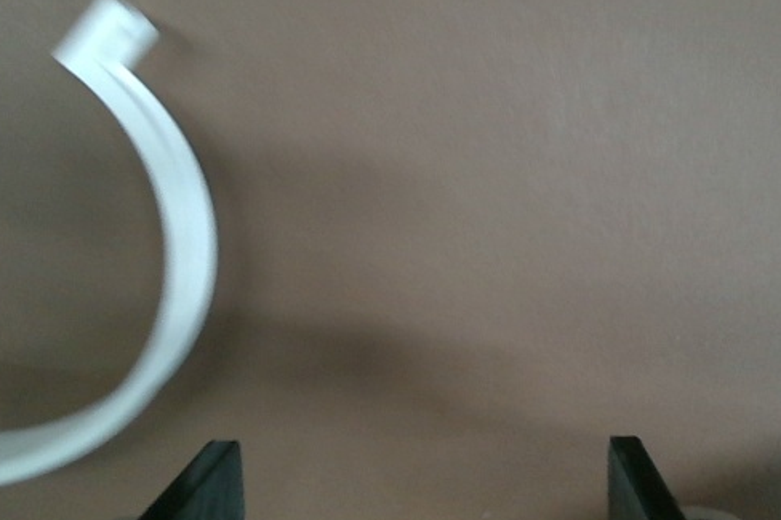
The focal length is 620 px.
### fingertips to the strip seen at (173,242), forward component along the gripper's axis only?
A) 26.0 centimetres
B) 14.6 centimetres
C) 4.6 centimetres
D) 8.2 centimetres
C

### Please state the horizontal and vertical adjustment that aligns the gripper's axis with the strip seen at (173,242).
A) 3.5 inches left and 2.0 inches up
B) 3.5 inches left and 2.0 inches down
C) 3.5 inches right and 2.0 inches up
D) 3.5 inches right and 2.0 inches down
A

